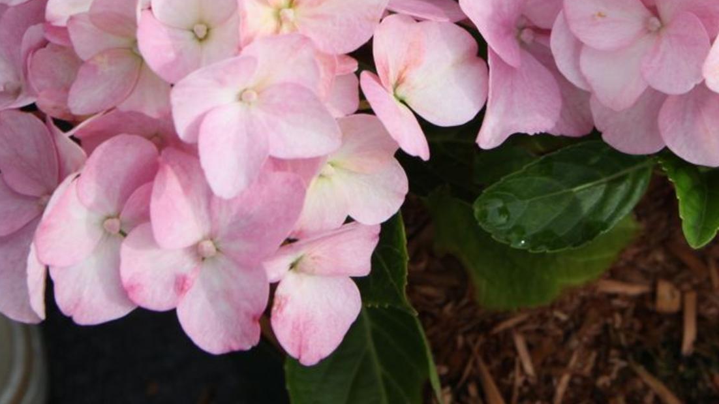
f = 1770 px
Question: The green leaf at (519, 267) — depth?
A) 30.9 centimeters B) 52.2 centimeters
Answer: B) 52.2 centimeters

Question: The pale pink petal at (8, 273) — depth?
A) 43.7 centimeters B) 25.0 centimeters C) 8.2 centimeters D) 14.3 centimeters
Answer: A) 43.7 centimeters

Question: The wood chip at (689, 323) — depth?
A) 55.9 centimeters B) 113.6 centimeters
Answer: A) 55.9 centimeters

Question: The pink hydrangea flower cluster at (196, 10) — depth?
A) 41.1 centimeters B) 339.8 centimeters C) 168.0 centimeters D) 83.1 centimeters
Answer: A) 41.1 centimeters

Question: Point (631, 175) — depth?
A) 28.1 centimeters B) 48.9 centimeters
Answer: B) 48.9 centimeters

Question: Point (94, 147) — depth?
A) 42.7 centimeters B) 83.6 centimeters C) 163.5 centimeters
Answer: A) 42.7 centimeters

